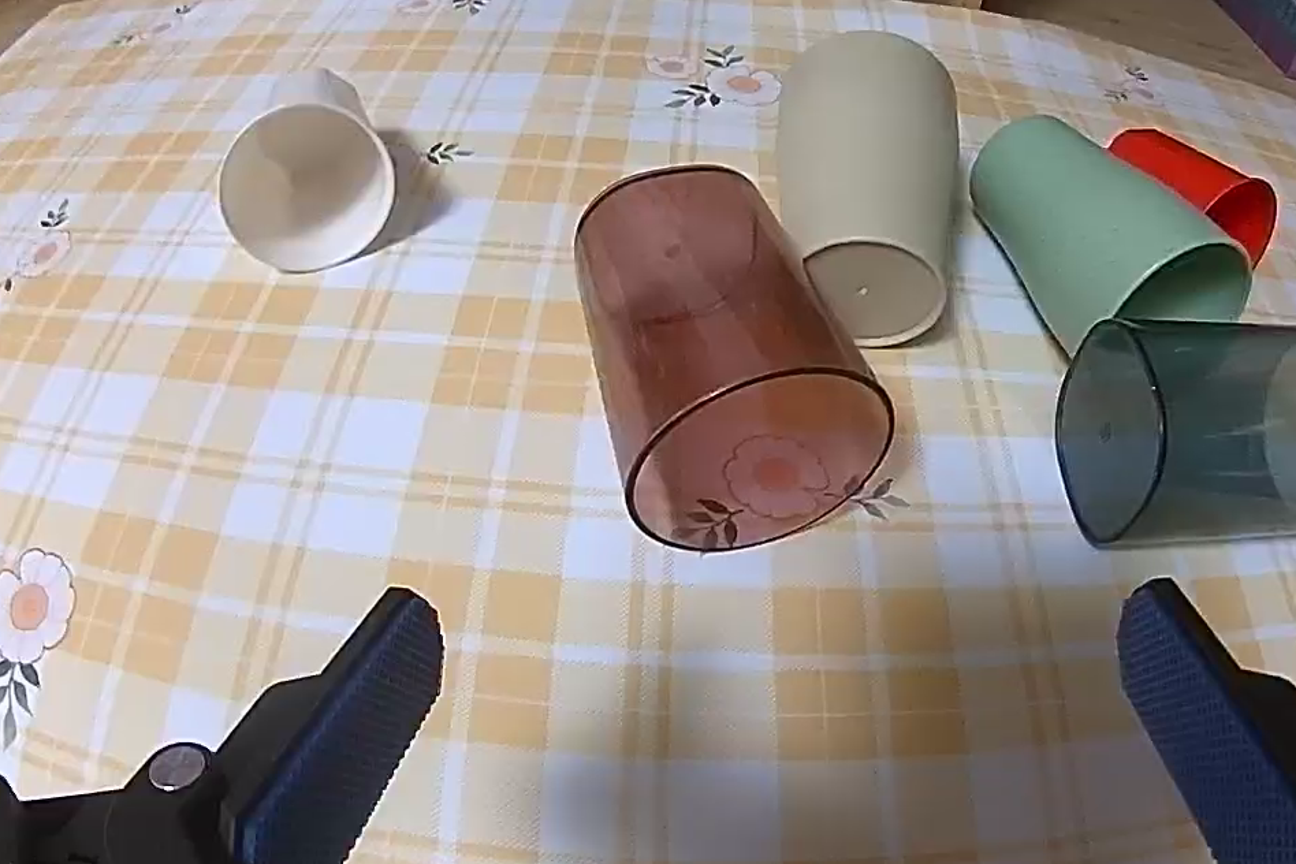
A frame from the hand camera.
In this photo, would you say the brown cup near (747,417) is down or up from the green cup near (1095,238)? down
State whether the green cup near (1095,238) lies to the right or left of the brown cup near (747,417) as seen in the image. right
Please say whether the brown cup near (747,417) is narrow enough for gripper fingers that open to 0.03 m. no
